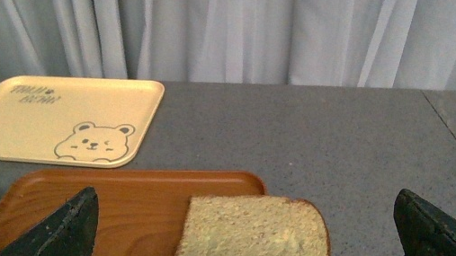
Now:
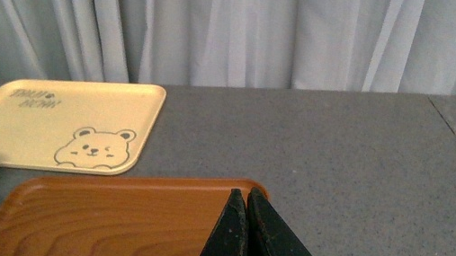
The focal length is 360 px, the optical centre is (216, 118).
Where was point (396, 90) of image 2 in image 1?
[391, 85]
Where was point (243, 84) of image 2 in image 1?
[240, 80]
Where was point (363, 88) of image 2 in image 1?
[359, 83]
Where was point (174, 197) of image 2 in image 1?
[172, 188]
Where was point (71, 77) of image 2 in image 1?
[70, 74]
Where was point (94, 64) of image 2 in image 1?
[94, 61]
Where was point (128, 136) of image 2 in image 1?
[127, 130]
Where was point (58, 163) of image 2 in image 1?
[59, 156]
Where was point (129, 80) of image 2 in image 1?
[128, 76]
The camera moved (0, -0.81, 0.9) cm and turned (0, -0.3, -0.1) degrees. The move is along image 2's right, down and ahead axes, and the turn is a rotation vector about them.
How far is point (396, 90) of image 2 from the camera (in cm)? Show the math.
Match in image 1: (391, 85)
Lens distortion: small
With the camera's turn undone = (391, 85) rotated by (0, 0.3, 0.1) degrees = (393, 85)
Disparity in y = 85 - 90 = -5 px, too small to triangulate
Depth by eye ≈ 62.6 cm
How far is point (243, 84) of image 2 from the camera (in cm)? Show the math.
Match in image 1: (240, 80)
Lens distortion: small
With the camera's turn undone = (240, 80) rotated by (0, 0.3, 0.1) degrees = (242, 80)
Disparity in y = 80 - 84 = -4 px, too small to triangulate
Depth by eye ≈ 66.3 cm
